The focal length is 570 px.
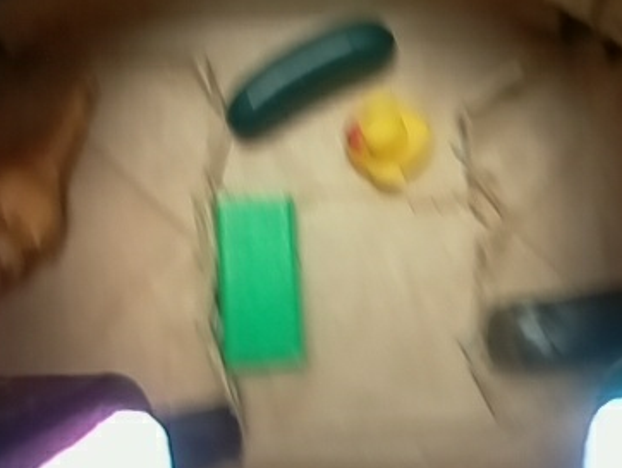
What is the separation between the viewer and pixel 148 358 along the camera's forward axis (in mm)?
221

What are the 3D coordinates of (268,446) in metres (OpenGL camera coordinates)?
(-0.016, -0.079, -0.215)

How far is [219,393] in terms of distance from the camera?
0.218 metres

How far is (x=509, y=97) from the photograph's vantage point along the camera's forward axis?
0.752 ft

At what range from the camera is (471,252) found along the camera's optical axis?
0.225m

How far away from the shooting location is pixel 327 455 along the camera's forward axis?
21.4cm

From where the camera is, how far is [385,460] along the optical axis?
213 millimetres

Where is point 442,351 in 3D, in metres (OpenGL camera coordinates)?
(0.051, -0.046, -0.220)

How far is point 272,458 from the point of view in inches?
8.44

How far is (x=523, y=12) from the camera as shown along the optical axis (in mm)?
228

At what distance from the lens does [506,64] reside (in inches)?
9.05
